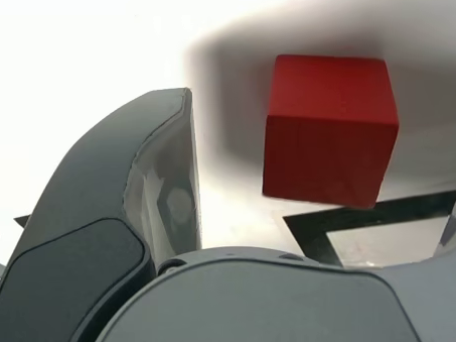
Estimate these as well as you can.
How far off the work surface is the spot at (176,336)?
It's 12.0cm up.
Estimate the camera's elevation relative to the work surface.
It's 14.1cm up.
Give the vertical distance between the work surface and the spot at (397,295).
It's 10.8cm up.
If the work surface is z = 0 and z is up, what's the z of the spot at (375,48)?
Its height is 0.0cm.
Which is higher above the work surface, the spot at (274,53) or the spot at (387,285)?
The spot at (387,285) is higher.
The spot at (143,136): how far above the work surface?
It's 7.5cm up.
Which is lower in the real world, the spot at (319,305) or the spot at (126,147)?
It's the spot at (126,147).
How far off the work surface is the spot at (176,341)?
Its height is 12.0cm.
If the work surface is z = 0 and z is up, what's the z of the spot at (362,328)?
Its height is 11.4cm.
